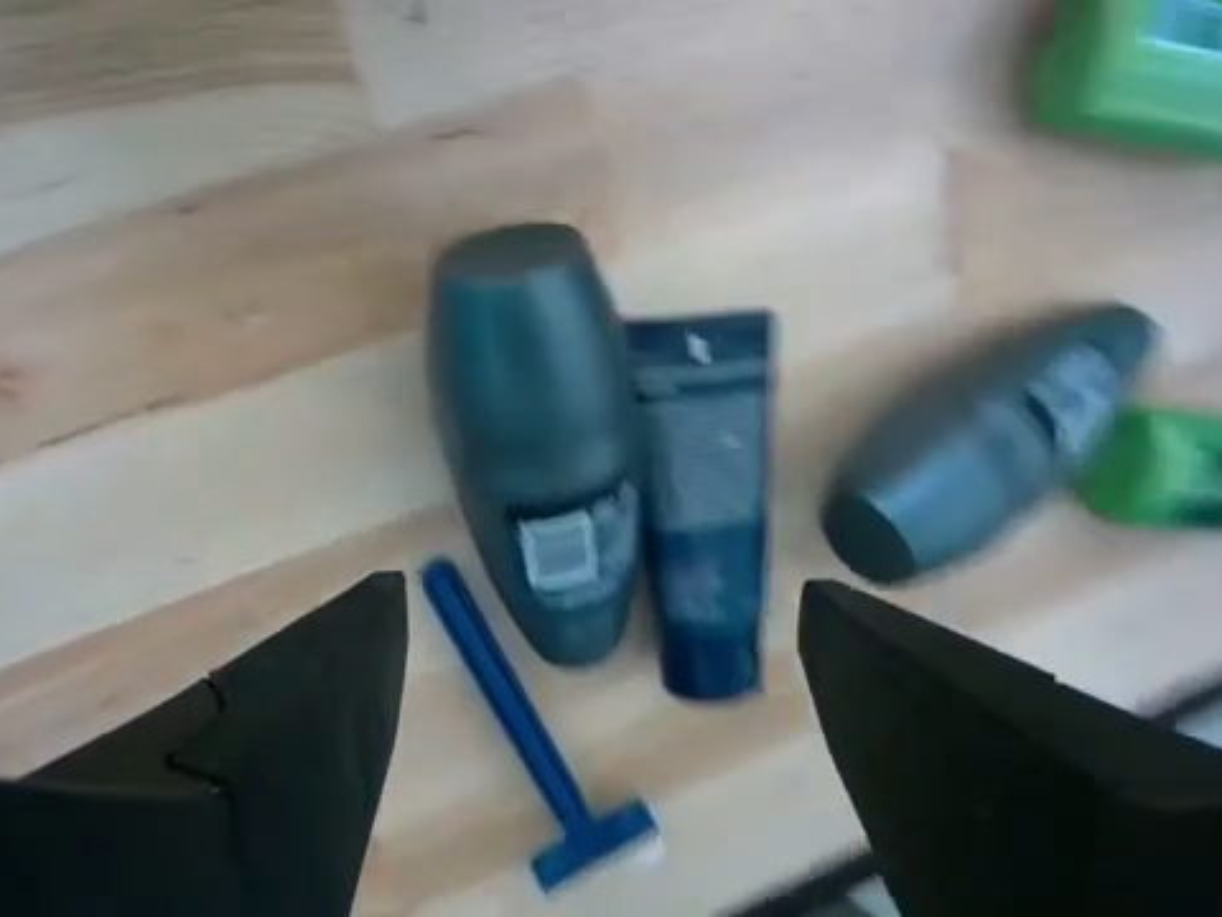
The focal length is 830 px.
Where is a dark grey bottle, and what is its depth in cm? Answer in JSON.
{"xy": [528, 340], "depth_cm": 16.3}
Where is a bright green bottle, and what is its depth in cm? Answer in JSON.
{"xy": [1190, 469], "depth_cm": 24.6}
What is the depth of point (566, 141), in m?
0.191
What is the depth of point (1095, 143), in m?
0.228
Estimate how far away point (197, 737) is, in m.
0.063
